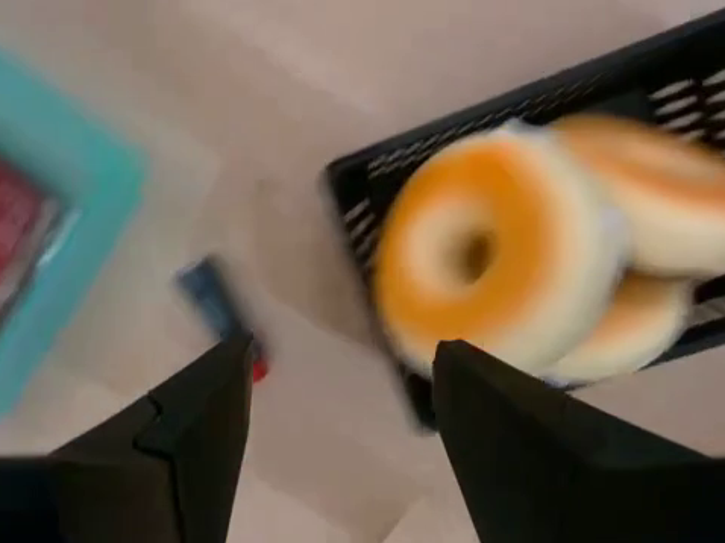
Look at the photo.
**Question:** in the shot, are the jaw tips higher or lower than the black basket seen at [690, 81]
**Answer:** lower

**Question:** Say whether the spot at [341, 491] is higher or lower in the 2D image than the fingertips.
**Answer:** lower

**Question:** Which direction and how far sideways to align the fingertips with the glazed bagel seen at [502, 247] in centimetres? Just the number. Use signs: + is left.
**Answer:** -5

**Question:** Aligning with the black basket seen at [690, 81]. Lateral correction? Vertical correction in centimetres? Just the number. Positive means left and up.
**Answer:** -15, 6

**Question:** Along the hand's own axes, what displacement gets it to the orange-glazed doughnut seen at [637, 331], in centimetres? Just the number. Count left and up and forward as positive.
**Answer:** -10, -2, 5

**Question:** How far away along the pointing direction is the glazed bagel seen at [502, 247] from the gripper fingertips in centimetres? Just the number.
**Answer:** 5

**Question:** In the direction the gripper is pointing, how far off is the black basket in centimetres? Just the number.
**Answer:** 12

